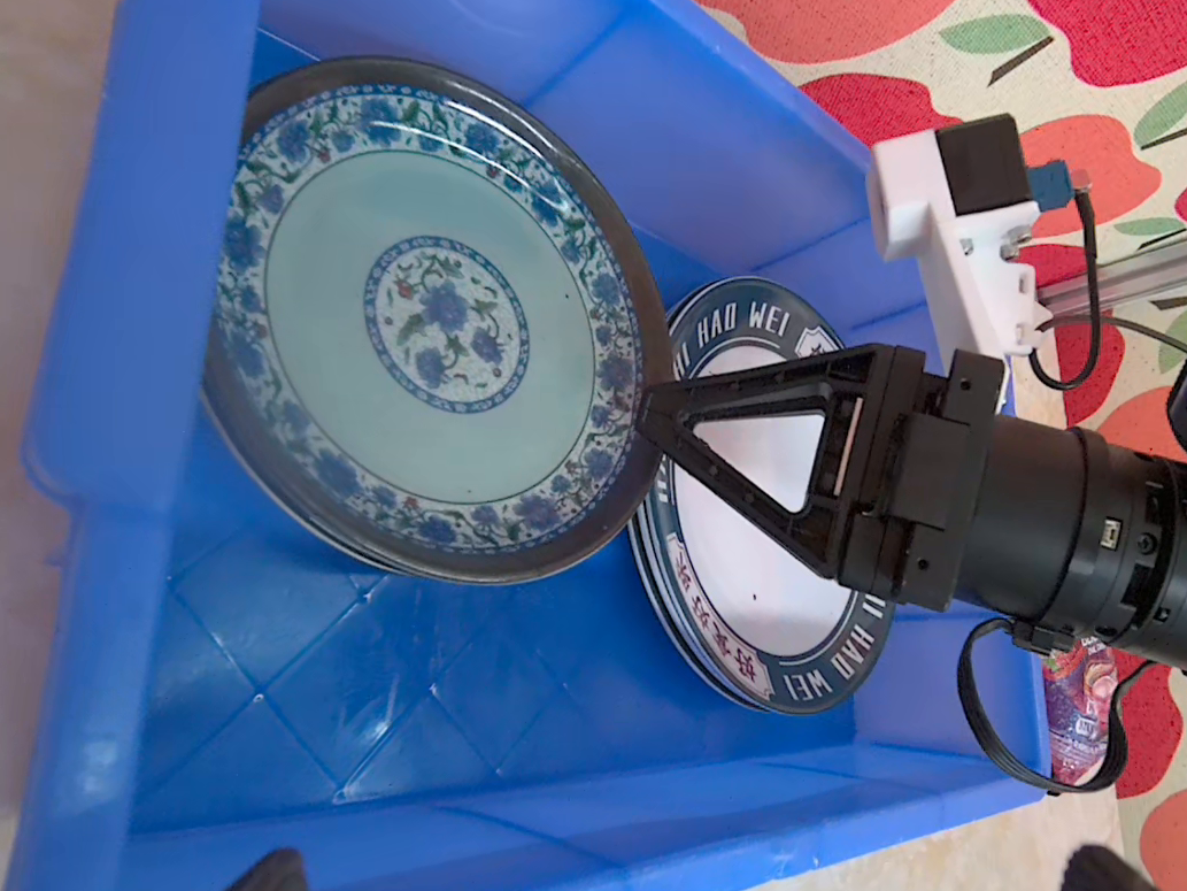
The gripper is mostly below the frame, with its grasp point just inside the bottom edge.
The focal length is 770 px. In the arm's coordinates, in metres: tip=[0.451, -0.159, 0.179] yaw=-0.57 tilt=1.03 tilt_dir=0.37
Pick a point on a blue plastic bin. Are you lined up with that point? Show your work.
Blue plastic bin: pixel (249, 746)
Spot straight below the gripper: (248, 789)
Offset right in the picture ≈ -0.001 m
Offset up in the picture ≈ 0.010 m
Picture right, in the arm's axes = (cos(yaw), sin(yaw)) = (cos(-0.57), sin(-0.57)) = (0.842, -0.540)
Picture up, in the arm's axes = (-sin(yaw), cos(yaw)) = (0.540, 0.842)
Move = offset right × picture right + offset up × picture up = -0.001 × (0.842, -0.540) + 0.010 × (0.540, 0.842) = (0.005, 0.009) m
Goal = tip + move = (0.451, -0.159) + (0.005, 0.009) = (0.456, -0.150) m
Length of the move = √(0.005² + 0.009²) = 0.010 m
Lined up (within 0.02 m)? 0.010 < 0.02, so yes
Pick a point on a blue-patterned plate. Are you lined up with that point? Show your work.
Blue-patterned plate: pixel (441, 324)
Spot straight below the gripper: (248, 789)
Offset right in the picture ≈ 0.031 m
Offset up in the picture ≈ 0.126 m
Picture right, in the arm's axes = (cos(yaw), sin(yaw)) = (cos(-0.57), sin(-0.57)) = (0.842, -0.540)
Picture up, in the arm's axes = (-sin(yaw), cos(yaw)) = (0.540, 0.842)
Move = offset right × picture right + offset up × picture up = 0.031 × (0.842, -0.540) + 0.126 × (0.540, 0.842) = (0.094, 0.089) m
Goal = tip + move = (0.451, -0.159) + (0.094, 0.089) = (0.545, -0.070) m
Length of the move = √(0.094² + 0.089²) = 0.129 m
Lined up (within 0.02 m)? 0.129 ≥ 0.02, so no
